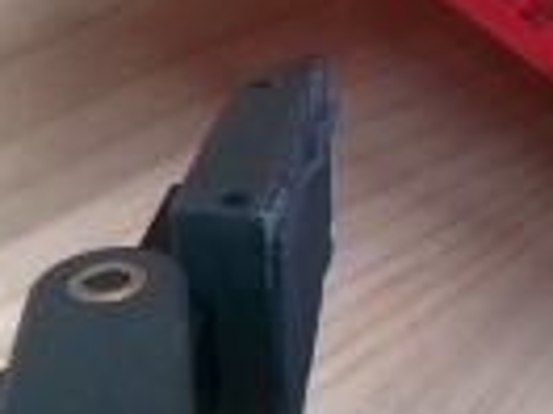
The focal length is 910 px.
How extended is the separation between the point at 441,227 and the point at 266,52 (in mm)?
50

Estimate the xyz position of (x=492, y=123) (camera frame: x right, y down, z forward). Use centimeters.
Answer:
(4.9, -1.9, 20.1)

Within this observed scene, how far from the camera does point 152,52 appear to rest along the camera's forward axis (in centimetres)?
16.1

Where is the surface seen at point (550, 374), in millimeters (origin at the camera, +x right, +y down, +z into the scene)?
(58, 35, 188)

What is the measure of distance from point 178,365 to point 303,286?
0.025 metres

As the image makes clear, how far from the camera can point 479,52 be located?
8.08 inches

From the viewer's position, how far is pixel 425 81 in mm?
193

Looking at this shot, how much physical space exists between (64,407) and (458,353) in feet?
0.414

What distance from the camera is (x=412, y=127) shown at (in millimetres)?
188

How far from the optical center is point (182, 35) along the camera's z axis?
165 millimetres

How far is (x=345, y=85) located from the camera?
18.1cm

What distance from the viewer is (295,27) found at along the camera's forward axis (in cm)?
17.9

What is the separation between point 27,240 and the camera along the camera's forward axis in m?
0.141

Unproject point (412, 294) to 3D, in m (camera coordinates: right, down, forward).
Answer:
(0.027, 0.017, 0.175)

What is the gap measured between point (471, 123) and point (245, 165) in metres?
0.124

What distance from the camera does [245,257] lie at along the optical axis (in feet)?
0.248
